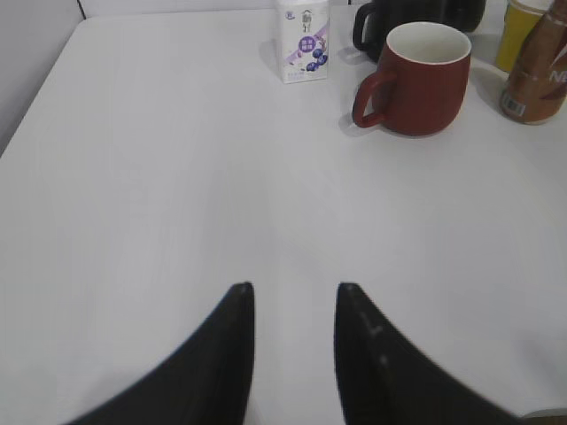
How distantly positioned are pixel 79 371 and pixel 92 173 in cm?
19.5

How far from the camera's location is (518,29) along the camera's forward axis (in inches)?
18.94

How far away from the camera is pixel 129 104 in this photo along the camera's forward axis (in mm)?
496

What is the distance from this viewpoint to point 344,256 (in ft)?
1.137

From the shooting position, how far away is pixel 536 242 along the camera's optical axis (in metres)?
0.350

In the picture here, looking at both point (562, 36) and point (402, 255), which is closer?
point (402, 255)

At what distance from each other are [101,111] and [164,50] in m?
0.138

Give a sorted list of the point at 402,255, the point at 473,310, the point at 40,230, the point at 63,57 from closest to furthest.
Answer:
the point at 473,310, the point at 402,255, the point at 40,230, the point at 63,57

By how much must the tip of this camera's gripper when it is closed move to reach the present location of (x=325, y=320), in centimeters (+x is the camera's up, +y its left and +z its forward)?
(-5.2, -2.7, 19.1)

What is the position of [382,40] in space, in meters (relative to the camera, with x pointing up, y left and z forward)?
(0.184, -0.115, 0.513)

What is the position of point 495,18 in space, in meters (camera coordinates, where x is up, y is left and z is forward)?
(0.249, -0.295, 0.612)

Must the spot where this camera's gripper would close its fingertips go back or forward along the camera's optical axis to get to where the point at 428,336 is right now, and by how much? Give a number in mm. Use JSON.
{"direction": "forward", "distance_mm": 180}

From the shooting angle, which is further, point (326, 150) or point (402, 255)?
point (326, 150)

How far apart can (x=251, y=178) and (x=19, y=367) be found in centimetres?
22.8

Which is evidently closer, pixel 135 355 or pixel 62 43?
pixel 135 355

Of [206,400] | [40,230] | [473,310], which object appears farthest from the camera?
[40,230]

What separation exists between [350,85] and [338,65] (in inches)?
1.73

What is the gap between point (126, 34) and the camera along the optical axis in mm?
608

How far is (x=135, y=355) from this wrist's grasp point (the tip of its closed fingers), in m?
0.218

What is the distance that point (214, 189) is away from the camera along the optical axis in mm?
401

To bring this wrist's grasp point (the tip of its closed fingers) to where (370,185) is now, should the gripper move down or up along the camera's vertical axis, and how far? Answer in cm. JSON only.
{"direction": "up", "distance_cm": 4.6}

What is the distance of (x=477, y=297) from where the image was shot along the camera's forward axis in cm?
31.9

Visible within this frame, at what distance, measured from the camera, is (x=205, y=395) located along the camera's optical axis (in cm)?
6.8

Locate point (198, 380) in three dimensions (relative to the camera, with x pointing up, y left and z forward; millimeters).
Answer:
(-30, 14, 72)

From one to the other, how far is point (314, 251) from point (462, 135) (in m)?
0.208

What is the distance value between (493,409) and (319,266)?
277 millimetres

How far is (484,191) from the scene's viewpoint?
0.389m
